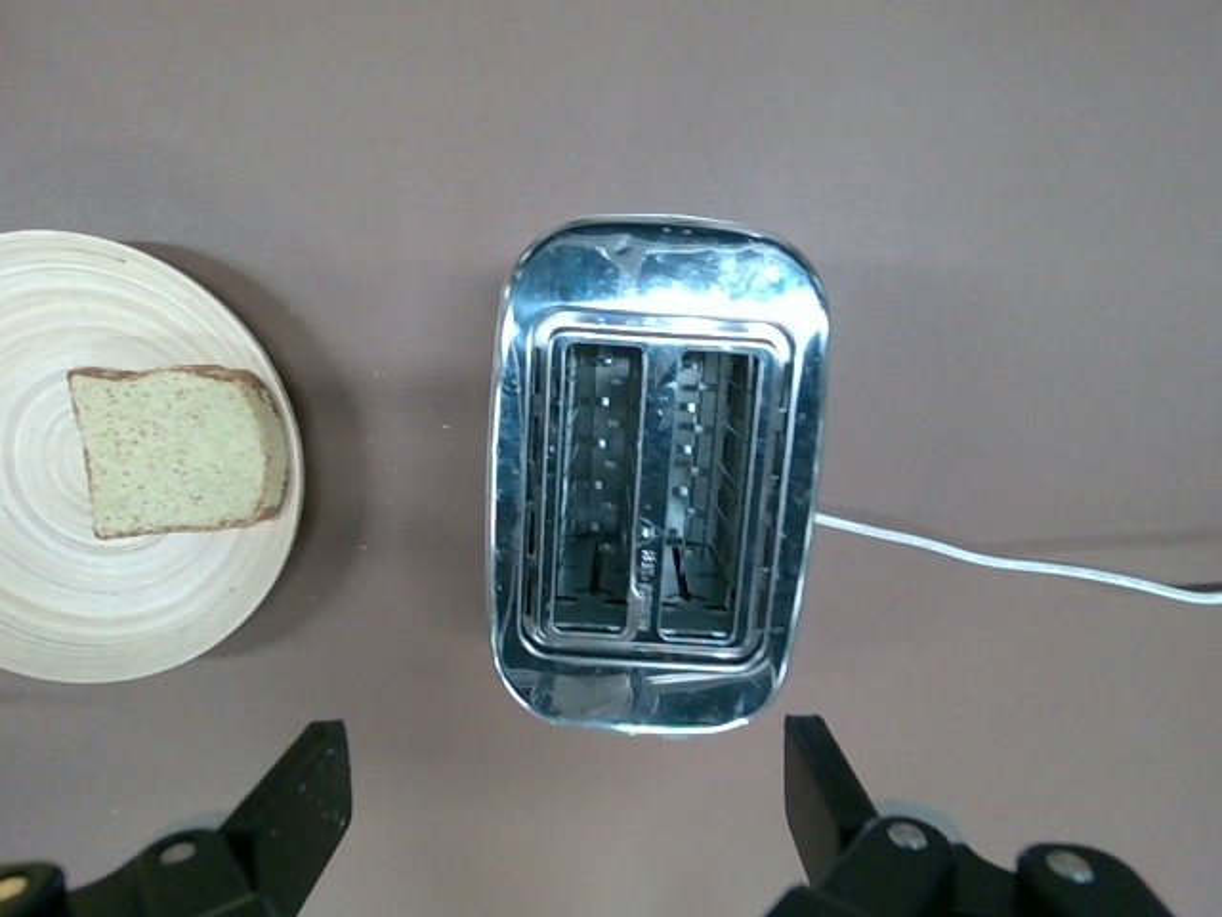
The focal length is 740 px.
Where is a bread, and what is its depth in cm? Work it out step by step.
Position in the image: (184, 444)
Endpoints: (174, 367), (187, 529)
Size in the image = √((187 - 174)² + (529 - 367)²) = 163 px
True size ≈ 10.9 cm
Depth = focal length × true size / size in the image = 740 × 10.9 / 163 = 49.5 cm
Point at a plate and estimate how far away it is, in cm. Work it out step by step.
Position in the image: (96, 610)
Endpoints: (151, 258), (151, 673)
Size in the image = 673 - 258 = 415 px
True size ≈ 28.8 cm
Depth = focal length × true size / size in the image = 740 × 28.8 / 415 = 51.4 cm
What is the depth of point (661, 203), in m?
0.490
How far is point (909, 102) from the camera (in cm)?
47.7
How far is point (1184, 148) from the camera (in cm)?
48.1
